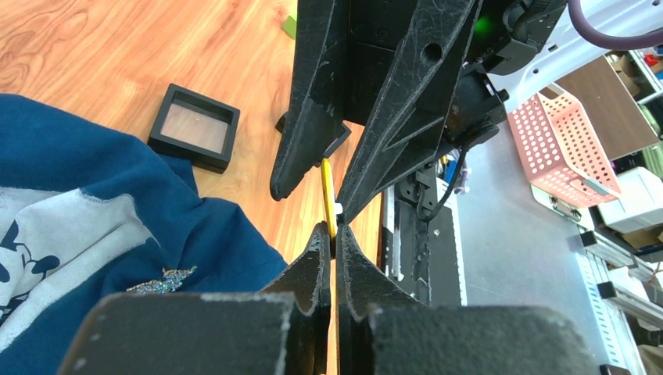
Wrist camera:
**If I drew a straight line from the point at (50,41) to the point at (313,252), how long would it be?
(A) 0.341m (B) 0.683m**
(A)

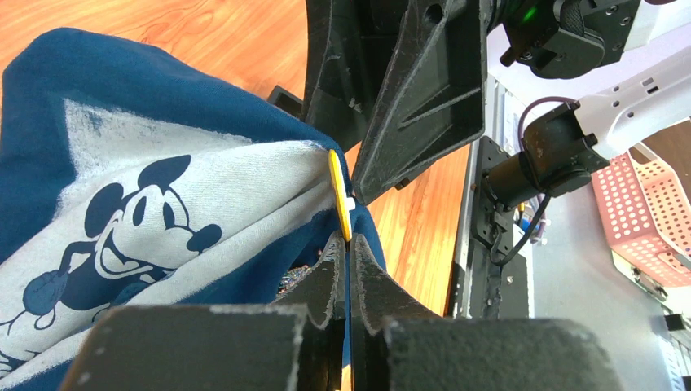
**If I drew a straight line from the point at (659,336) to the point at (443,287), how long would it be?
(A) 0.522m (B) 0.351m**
(A)

